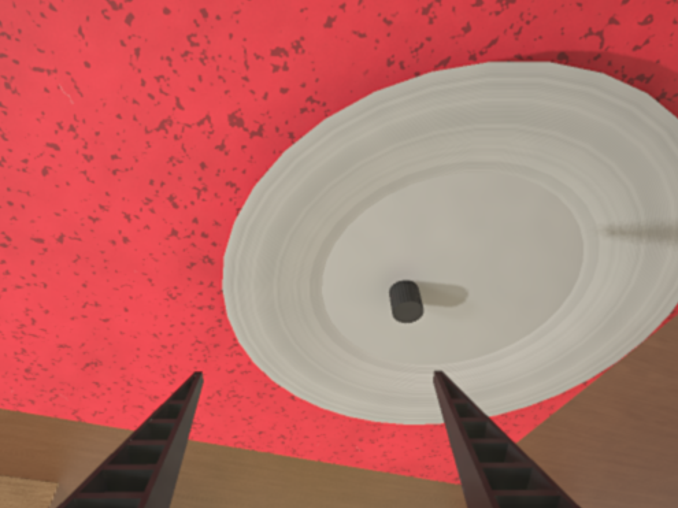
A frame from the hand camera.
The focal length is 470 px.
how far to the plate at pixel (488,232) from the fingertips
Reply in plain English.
Distance is 5.6in.

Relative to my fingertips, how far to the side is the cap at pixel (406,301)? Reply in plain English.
About 1.9in right.

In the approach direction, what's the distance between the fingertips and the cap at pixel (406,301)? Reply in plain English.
4.0in in the pointing direction.

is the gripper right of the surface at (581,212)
Nope.

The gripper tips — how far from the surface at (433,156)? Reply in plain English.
That's about 4.7in.

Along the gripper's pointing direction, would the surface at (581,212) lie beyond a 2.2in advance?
Yep.

